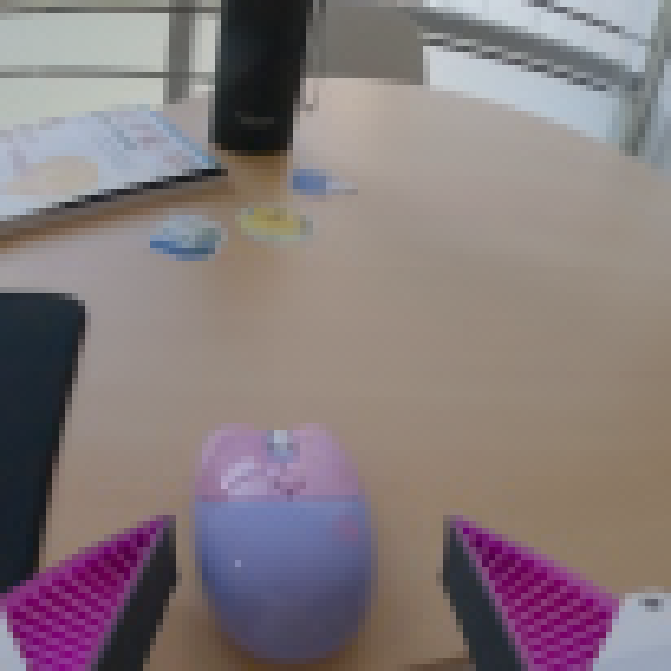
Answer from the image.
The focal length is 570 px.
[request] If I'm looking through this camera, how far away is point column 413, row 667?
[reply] approximately 0.183m
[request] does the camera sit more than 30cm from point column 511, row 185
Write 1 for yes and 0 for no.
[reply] 1
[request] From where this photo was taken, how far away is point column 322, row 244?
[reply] approximately 0.394m
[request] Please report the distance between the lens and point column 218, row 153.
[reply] approximately 0.490m
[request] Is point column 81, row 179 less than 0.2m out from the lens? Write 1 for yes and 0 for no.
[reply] 0
